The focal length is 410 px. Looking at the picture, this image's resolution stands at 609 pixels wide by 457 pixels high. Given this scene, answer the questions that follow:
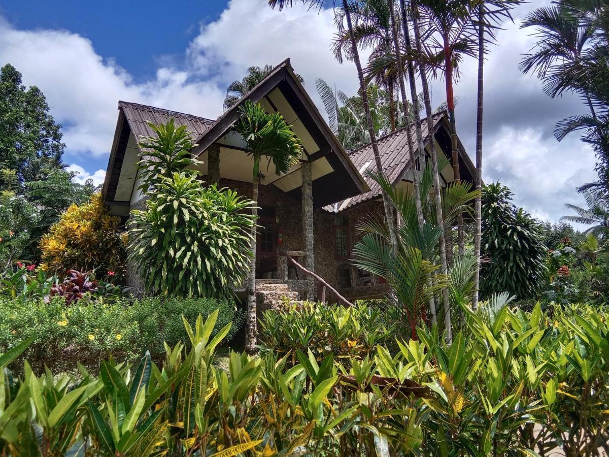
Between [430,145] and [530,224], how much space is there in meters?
8.54

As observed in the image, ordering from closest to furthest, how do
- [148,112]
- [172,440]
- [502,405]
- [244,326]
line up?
[172,440] → [502,405] → [244,326] → [148,112]

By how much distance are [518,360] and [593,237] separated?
16.0 metres

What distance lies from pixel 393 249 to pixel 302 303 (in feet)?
7.21

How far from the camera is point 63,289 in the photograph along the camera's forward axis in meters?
7.14

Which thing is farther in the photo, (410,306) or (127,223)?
(127,223)

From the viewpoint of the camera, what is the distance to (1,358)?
102cm

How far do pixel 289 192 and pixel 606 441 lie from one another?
34.5ft

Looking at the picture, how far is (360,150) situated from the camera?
535 inches

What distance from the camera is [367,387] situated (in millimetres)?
1558

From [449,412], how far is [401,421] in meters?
0.17

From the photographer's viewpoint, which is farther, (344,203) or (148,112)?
(344,203)

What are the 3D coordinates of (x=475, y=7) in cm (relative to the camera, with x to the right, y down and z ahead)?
(204, -264, 484)

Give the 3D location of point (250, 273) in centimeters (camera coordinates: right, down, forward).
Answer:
(-94, 78, 707)

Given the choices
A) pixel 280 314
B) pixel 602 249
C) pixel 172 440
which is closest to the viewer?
pixel 172 440

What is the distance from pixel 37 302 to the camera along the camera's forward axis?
616cm

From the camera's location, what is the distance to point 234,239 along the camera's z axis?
686 centimetres

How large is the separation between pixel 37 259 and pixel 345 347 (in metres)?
14.6

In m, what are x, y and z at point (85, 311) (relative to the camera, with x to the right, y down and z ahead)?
(-2.61, 0.99, 4.84)

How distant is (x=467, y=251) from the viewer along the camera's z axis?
15.7 feet

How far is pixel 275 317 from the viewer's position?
460 cm

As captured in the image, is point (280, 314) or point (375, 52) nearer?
point (280, 314)

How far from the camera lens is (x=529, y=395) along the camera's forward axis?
1.74m
